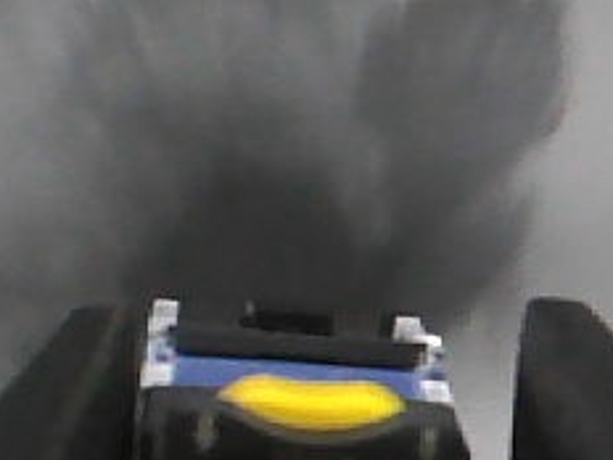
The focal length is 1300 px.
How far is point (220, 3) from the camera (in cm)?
25.6
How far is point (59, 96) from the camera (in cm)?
24.8
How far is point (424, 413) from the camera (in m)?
0.107
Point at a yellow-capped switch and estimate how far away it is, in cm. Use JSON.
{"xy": [294, 403], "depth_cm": 10.8}
